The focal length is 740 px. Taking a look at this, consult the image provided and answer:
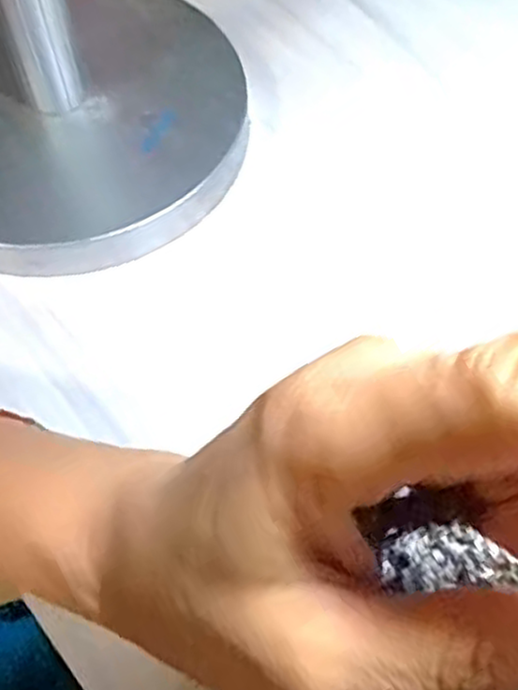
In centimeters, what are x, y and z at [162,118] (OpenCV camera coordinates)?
(-4.4, -10.4, 34.6)

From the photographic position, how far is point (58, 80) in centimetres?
34.5

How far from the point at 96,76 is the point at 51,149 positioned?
4.5cm

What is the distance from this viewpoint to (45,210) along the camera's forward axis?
32.2cm

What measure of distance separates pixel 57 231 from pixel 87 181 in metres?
0.030

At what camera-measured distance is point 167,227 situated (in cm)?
32.9

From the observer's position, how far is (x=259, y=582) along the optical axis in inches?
5.01

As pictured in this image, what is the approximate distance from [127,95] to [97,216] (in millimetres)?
72

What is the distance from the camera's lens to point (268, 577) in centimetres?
12.7

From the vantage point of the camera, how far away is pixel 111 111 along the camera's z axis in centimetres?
35.0

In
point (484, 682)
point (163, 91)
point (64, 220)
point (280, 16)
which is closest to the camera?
point (484, 682)

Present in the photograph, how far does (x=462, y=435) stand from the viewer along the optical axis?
0.324ft

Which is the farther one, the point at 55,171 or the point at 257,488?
the point at 55,171

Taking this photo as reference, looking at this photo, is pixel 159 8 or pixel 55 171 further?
pixel 159 8

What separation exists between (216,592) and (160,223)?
221mm

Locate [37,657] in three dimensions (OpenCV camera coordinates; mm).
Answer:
(-144, 205, 493)

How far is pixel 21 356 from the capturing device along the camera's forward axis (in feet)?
0.996

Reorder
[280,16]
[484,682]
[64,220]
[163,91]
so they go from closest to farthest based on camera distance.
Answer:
[484,682] → [64,220] → [163,91] → [280,16]

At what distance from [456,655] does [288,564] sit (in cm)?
3.1

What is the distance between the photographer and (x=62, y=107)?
352 millimetres

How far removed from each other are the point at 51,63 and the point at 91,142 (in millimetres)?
38

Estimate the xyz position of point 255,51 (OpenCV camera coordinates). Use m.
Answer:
(-0.002, -0.159, 0.405)

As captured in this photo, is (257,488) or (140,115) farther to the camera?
(140,115)
